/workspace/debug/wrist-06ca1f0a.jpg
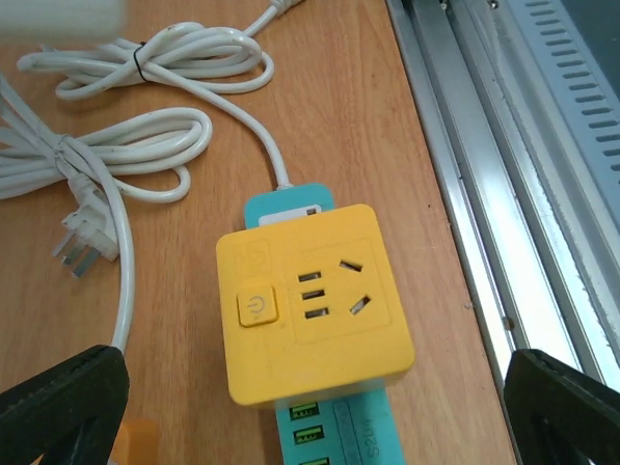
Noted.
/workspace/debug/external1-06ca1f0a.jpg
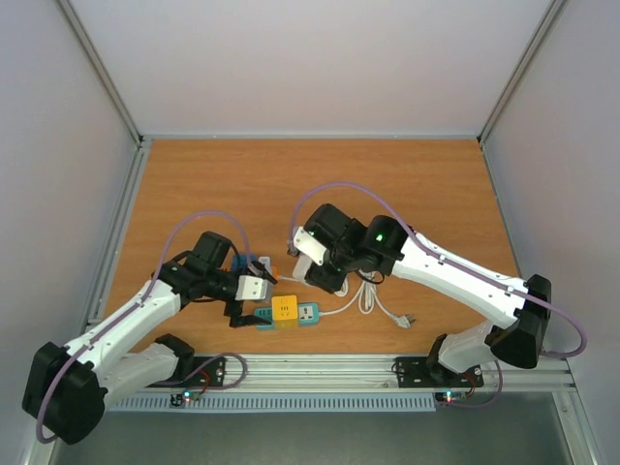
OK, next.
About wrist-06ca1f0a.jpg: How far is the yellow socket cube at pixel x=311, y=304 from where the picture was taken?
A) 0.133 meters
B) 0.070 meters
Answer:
A)
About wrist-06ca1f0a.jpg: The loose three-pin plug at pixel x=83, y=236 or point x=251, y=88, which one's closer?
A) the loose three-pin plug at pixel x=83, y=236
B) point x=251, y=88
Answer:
A)
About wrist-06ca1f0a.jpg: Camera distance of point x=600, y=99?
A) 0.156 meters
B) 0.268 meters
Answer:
B)
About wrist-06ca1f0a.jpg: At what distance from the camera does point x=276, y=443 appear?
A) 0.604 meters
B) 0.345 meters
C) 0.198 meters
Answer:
C)
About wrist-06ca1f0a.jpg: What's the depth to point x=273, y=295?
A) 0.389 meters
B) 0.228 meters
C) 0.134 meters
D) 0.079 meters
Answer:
C)
